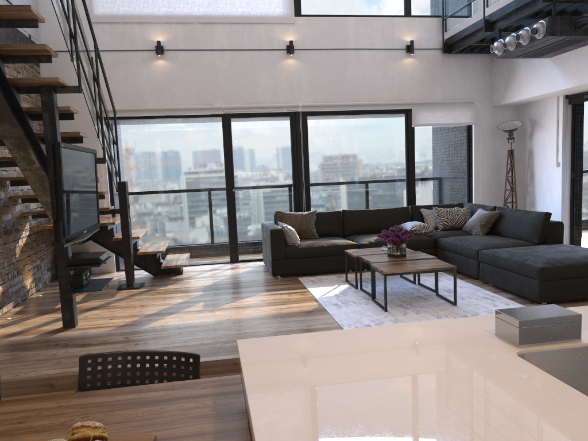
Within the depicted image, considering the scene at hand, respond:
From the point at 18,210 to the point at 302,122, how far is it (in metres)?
3.69

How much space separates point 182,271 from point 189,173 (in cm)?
137

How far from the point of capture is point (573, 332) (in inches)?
57.9

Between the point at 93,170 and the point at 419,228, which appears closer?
the point at 93,170

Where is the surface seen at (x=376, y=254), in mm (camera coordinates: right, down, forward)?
(838, 268, 5180)

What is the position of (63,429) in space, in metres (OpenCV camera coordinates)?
(-0.64, 0.56, 1.41)

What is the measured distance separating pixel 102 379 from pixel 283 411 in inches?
43.3

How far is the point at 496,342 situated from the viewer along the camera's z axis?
1497 millimetres

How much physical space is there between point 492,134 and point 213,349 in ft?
18.7

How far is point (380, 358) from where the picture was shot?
4.65ft

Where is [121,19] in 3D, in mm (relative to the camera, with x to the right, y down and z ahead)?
(-2199, -2657, 6488)

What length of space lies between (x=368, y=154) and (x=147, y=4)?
355 cm

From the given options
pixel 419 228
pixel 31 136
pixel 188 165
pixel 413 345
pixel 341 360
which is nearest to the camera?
pixel 341 360

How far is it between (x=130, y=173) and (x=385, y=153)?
356 centimetres

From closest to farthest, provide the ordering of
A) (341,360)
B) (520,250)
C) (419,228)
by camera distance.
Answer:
(341,360) < (520,250) < (419,228)

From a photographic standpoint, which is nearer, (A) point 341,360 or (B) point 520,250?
(A) point 341,360

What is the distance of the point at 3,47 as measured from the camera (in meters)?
3.61

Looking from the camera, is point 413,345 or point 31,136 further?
point 31,136

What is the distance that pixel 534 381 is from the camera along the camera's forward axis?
122cm

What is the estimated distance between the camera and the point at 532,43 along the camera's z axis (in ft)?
17.7

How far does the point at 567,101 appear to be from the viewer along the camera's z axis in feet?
21.6

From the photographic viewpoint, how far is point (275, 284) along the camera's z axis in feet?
18.5

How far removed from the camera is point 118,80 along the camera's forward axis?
657cm
